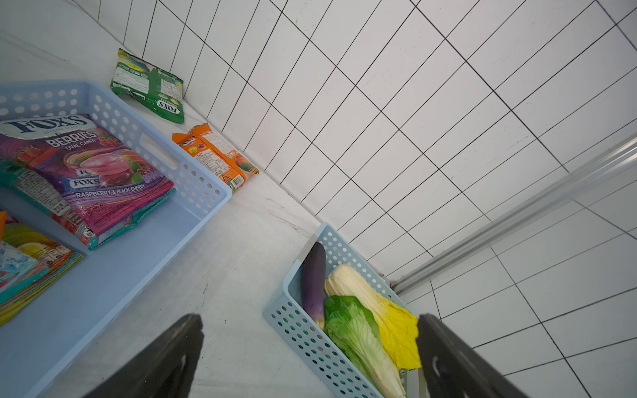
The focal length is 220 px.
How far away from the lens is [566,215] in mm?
440

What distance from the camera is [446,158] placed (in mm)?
502

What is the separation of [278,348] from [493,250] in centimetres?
51.9

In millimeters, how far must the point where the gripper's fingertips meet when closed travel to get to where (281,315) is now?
262

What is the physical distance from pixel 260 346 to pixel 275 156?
431mm

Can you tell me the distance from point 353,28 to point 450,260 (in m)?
0.559

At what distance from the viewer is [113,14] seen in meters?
0.569

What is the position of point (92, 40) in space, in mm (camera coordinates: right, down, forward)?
(-490, -335, 503)

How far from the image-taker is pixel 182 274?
0.318 metres

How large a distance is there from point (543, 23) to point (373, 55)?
27.5 cm

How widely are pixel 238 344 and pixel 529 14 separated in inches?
26.41

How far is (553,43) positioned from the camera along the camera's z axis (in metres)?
0.381

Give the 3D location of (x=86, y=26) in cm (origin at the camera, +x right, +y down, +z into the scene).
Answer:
(-52.2, -37.9, 52.1)

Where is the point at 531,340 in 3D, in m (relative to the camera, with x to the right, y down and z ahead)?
(0.368, 0.217, 0.367)

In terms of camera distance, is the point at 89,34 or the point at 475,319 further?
the point at 89,34

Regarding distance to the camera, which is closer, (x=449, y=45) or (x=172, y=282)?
(x=172, y=282)

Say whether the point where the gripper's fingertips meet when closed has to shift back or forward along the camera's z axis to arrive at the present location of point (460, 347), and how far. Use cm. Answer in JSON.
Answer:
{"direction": "back", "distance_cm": 2.1}

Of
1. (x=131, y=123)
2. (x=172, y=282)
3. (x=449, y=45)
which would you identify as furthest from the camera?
(x=449, y=45)

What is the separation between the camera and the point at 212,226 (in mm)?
398

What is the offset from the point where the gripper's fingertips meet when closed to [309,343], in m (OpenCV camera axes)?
(0.000, 0.144, 0.228)

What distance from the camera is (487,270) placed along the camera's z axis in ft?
1.637

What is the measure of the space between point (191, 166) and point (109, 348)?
0.744ft

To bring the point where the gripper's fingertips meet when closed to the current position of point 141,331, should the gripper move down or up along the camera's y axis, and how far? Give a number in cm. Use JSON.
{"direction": "down", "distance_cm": 8.9}

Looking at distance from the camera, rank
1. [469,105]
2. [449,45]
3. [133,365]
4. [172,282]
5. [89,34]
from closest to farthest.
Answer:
[133,365]
[172,282]
[449,45]
[469,105]
[89,34]

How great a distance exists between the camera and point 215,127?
62.9cm

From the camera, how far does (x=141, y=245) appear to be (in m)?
0.305

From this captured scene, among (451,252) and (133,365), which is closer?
(133,365)
